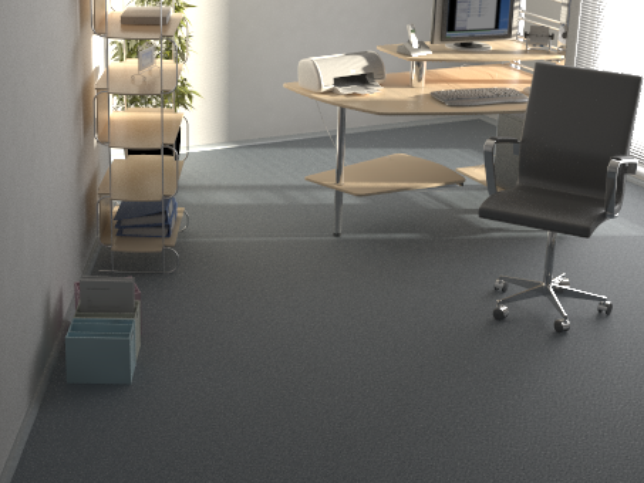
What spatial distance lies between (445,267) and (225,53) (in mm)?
2398

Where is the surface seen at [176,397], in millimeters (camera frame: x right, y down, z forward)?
(-550, 591, 4787)

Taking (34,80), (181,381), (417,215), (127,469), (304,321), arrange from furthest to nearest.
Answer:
(417,215)
(304,321)
(181,381)
(34,80)
(127,469)

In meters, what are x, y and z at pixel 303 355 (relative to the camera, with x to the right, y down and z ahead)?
(-0.08, 0.47, 5.16)

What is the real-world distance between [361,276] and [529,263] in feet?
2.85

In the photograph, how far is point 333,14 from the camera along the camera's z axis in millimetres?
8042

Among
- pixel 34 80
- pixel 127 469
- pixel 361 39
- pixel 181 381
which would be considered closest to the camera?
pixel 127 469

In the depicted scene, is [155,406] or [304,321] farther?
[304,321]

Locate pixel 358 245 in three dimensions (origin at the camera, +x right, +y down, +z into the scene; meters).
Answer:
(0.19, 0.02, 6.39)

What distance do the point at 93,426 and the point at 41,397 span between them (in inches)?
11.8

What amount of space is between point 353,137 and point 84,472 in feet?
14.5

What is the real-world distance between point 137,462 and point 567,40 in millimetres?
3498

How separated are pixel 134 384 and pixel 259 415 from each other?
540 mm

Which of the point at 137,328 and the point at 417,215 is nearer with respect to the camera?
the point at 137,328

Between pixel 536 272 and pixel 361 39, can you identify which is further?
pixel 361 39

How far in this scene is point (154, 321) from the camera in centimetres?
543

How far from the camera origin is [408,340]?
17.5ft

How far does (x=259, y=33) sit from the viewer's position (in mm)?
7833

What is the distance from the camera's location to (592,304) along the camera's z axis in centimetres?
577

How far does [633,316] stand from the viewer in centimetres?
566

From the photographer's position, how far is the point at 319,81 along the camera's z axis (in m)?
6.28

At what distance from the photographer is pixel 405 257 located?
6248 millimetres

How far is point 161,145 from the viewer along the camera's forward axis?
5.73 meters
